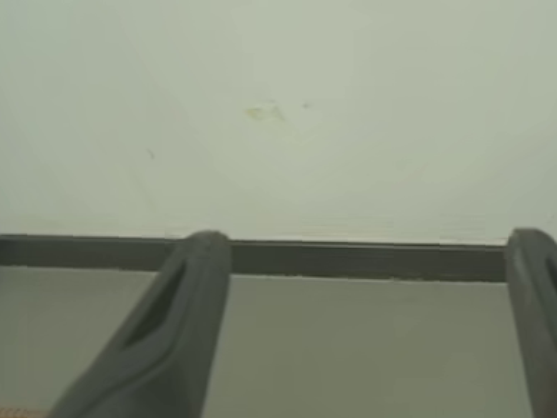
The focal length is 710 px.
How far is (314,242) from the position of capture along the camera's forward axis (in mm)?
697

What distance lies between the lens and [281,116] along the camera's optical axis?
0.600 meters

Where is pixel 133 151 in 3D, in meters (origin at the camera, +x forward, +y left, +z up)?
(0.683, 0.130, 0.054)

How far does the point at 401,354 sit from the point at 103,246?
0.352 metres

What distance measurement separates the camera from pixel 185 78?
60.4 cm

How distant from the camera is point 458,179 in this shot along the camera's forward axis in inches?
23.17

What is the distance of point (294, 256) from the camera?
715 millimetres

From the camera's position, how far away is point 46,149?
0.719 m

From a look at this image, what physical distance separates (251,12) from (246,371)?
324 mm

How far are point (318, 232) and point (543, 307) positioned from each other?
1.952ft

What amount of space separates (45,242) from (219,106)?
0.321m

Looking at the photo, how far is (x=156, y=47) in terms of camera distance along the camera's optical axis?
1.940ft

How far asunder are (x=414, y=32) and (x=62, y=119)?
344 mm

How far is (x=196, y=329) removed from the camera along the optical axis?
0.099 meters

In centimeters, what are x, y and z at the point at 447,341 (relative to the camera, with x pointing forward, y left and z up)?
(62.2, -15.4, -12.0)

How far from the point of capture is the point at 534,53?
0.487m

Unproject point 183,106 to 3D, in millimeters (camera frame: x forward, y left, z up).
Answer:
(625, 78, 88)

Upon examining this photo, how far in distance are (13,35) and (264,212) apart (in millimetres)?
258
